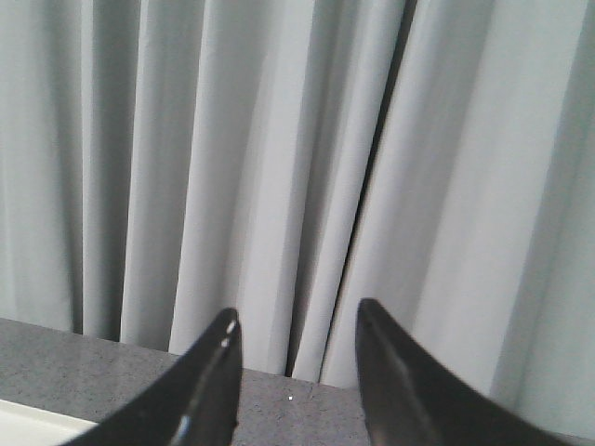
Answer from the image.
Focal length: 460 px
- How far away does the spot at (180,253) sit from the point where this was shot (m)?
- 0.682m
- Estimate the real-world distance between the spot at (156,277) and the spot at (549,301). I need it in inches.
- 23.2in
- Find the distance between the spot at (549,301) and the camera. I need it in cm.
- 65.7cm
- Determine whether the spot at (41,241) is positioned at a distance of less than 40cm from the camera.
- no
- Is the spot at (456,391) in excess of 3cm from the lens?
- yes
